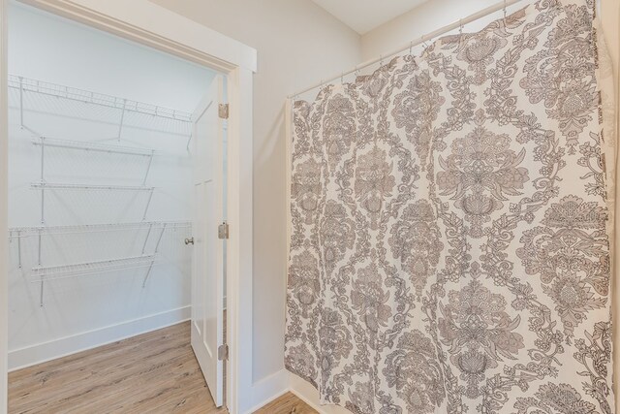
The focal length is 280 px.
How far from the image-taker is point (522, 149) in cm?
87

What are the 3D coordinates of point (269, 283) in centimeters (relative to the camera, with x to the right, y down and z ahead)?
(-24, 46, 167)

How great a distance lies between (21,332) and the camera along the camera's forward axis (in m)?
2.00

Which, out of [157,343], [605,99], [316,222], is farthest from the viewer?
[157,343]

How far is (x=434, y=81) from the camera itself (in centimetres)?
107

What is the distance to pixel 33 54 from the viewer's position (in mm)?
2049

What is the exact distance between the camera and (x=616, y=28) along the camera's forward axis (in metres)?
0.75

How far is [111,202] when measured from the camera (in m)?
2.40

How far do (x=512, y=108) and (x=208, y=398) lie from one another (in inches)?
81.8

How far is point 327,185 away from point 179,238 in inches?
77.6

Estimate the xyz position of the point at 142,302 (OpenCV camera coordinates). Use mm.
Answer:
(-1532, 879, 2574)

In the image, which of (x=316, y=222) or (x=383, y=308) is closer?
(x=383, y=308)

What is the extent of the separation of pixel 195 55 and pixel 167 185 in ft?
5.51

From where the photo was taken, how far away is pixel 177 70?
2.76 metres

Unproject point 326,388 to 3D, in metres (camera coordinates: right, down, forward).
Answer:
(0.09, 0.93, 1.45)

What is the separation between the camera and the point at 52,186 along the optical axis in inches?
83.3

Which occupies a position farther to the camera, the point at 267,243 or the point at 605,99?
the point at 267,243

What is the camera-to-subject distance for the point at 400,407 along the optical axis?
1183 millimetres

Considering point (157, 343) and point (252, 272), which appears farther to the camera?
point (157, 343)

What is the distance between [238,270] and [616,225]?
1.45 m

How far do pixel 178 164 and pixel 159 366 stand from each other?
5.80ft

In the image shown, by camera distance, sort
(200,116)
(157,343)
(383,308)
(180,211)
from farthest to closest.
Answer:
(180,211), (157,343), (200,116), (383,308)

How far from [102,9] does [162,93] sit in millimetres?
1702
